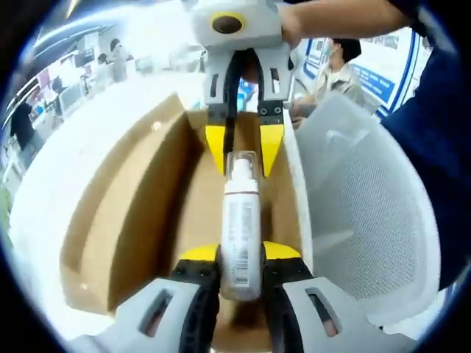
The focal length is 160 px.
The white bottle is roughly 2.7 centimetres across.
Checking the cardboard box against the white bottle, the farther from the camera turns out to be the cardboard box.
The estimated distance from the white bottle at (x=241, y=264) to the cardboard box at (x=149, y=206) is 12.0 centimetres.
